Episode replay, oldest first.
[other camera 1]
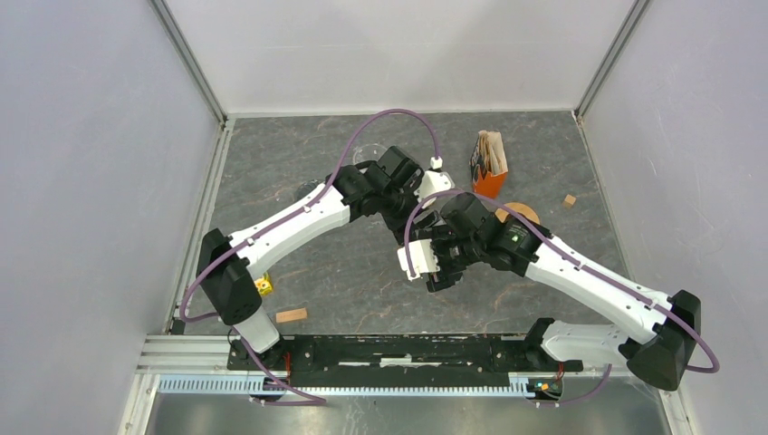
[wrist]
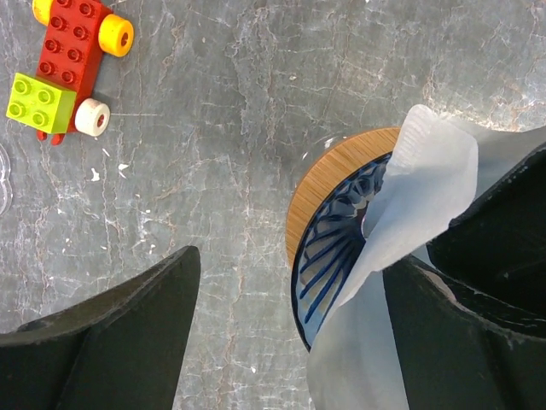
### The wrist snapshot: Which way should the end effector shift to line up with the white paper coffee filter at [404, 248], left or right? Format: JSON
{"estimate": "right"}

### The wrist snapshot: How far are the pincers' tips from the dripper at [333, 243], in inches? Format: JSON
{"estimate_in": 1.0}

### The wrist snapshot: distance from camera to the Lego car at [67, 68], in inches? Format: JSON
{"estimate_in": 10.3}

